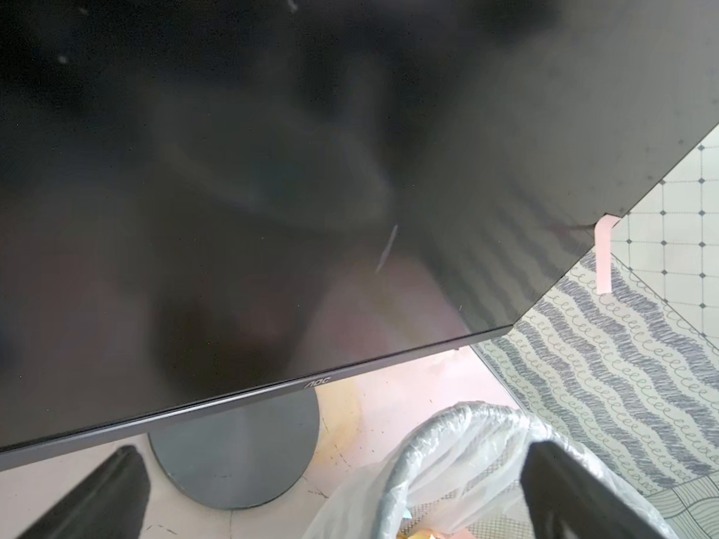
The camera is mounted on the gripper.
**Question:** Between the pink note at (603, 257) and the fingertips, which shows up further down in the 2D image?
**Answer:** In the 2D image, the fingertips appear further down.

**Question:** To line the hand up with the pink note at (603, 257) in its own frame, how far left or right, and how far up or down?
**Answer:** Go 10.5 in right and 4.1 in down.

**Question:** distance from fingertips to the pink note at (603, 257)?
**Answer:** Something like 15.9 in.

